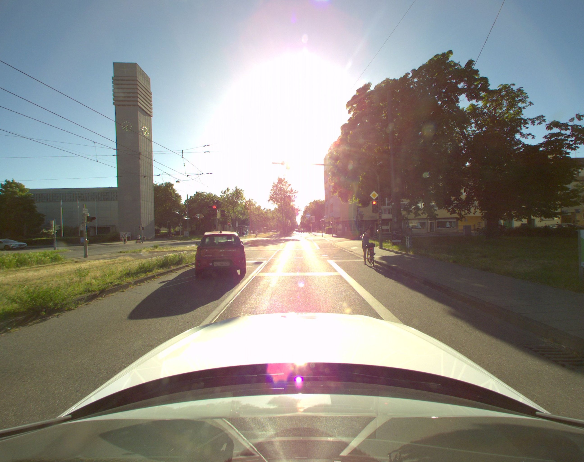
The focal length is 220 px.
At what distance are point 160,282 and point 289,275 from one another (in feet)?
12.7

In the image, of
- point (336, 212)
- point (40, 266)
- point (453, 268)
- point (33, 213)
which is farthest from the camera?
point (33, 213)

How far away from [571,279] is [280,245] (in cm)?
1805

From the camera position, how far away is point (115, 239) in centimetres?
4553

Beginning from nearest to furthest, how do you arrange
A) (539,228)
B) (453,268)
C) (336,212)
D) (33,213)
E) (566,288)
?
(566,288) → (453,268) → (539,228) → (336,212) → (33,213)

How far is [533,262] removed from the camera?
715 centimetres

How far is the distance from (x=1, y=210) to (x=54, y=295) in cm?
7895

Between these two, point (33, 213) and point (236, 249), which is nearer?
point (236, 249)

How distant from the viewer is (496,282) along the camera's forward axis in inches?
210

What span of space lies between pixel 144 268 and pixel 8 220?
2959 inches

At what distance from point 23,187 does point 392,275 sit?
8654cm

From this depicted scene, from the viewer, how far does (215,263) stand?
22.5 feet

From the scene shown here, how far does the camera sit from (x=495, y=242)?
15.6 meters

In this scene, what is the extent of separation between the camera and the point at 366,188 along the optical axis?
16679mm

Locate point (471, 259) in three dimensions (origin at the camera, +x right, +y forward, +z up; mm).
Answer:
(6757, 8421, -1150)

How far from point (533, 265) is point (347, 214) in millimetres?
38097

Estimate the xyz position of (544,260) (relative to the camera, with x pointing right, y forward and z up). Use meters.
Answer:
(8.31, 7.32, -1.02)

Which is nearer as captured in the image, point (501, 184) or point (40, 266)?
point (40, 266)

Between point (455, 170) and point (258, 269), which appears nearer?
point (258, 269)

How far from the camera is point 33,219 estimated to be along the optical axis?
178 ft

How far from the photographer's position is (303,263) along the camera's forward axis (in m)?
9.84

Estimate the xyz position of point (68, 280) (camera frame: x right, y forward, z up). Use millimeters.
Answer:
(-6793, 6524, -1486)

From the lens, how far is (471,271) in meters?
6.57
